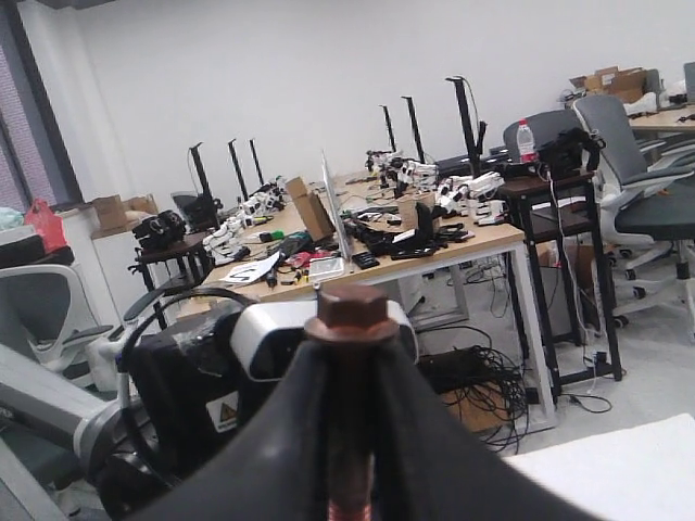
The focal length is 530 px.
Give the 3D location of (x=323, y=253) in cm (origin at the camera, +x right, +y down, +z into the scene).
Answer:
(-10.0, 6.7, 208.8)

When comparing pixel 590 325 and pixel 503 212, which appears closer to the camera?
pixel 503 212

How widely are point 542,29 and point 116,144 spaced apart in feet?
12.01

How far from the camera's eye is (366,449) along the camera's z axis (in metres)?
0.11

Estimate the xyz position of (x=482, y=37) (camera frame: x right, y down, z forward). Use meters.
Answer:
(1.084, -1.607, 4.312)

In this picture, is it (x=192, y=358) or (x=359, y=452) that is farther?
(x=192, y=358)

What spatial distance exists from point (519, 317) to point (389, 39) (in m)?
2.85

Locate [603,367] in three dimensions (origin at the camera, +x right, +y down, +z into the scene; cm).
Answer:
(103.0, 52.9, 216.4)

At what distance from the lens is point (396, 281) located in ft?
10.57

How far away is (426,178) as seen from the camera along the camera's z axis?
300.4 cm

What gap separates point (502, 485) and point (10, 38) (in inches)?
186.29

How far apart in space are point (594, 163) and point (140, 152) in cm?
380.1

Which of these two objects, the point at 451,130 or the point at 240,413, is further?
the point at 451,130

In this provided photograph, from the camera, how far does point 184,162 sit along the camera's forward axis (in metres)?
4.62

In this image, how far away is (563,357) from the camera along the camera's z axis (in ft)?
7.63

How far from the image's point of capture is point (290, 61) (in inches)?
172.89

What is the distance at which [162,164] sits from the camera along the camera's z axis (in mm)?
4627

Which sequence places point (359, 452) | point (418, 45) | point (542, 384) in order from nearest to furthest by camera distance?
point (359, 452)
point (542, 384)
point (418, 45)

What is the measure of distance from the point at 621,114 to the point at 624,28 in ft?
7.33

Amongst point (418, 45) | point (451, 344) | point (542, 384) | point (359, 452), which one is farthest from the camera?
point (418, 45)

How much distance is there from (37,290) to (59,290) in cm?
10.3

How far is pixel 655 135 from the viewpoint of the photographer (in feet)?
10.65

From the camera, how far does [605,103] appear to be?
243.8 cm
